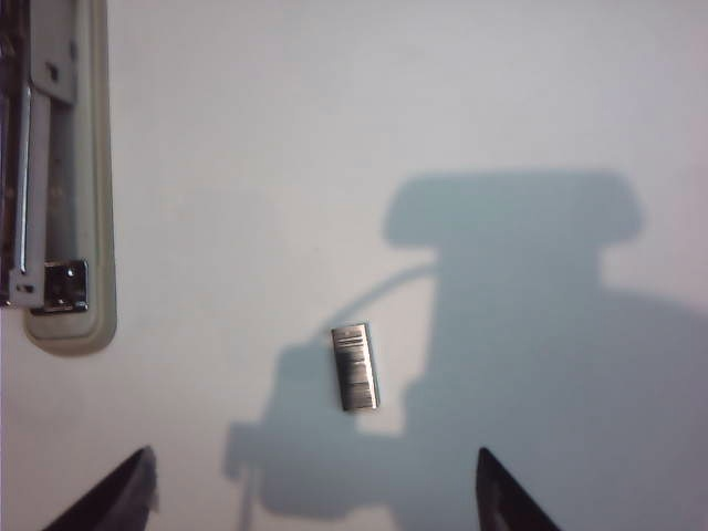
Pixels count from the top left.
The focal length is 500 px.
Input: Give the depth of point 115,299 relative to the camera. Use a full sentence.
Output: Measured from the camera, point 115,299 is 0.207 metres away.
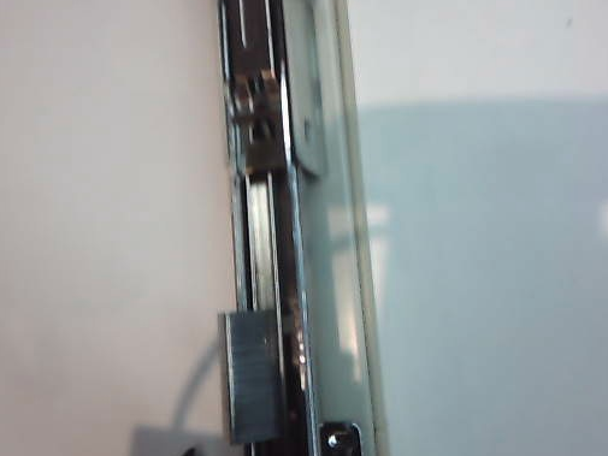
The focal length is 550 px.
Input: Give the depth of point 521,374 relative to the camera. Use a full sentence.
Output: Measured from the camera, point 521,374 is 0.141 metres away.
